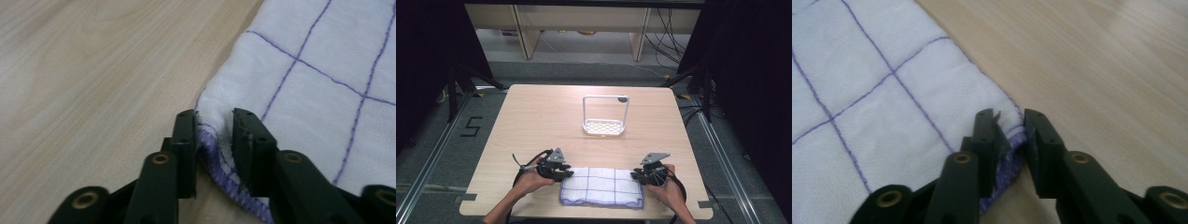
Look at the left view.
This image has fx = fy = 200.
From the cloth located at [316, 56] to the spot at pixel [301, 78] it is 3.5cm.
The 3D distance between the spot at pixel [329, 119] and the spot at pixel [376, 170] comes to 3.6cm.
From the camera's viewpoint, the closer of the cloth located at [316, 56] and the spot at pixel [329, 119] is the spot at pixel [329, 119].
The depth of the spot at pixel [254, 48] is 12.6cm.
Between the spot at pixel [301, 78] and the spot at pixel [235, 108], the lens is nearest to the spot at pixel [235, 108].
Comparing how far the spot at pixel [376, 170] and the spot at pixel [381, 42] are from the camera, the farther is the spot at pixel [381, 42].
The distance separating the spot at pixel [212, 206] and the spot at pixel [254, 48] is roughly 9.5cm.
The camera's distance to the spot at pixel [212, 206] comes out to 10.0cm.
